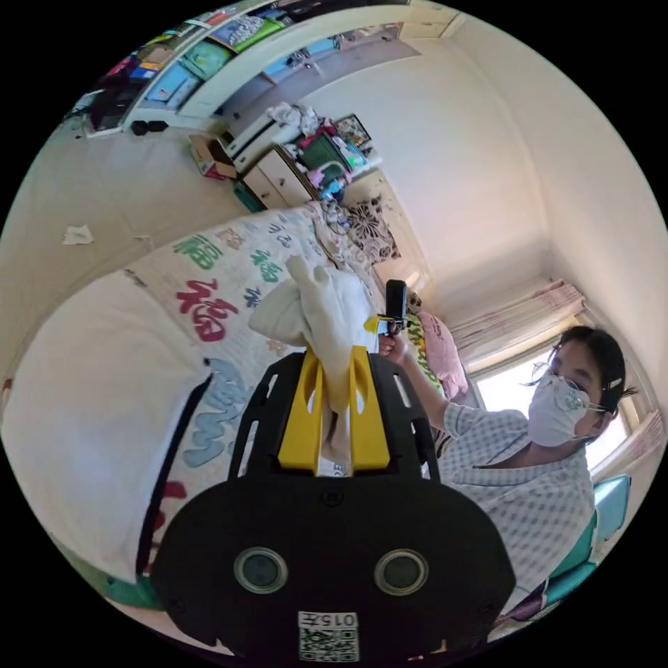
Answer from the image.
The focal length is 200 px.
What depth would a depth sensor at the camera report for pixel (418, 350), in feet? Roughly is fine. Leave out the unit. 6
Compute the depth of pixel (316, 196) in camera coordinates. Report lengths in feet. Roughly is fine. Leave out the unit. 5
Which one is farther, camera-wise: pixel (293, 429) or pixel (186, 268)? pixel (186, 268)
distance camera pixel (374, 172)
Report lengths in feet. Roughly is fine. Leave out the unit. 6
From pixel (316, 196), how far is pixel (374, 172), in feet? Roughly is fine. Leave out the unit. 3
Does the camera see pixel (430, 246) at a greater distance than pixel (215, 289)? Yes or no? yes
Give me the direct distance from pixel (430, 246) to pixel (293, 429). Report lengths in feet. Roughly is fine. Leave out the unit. 9
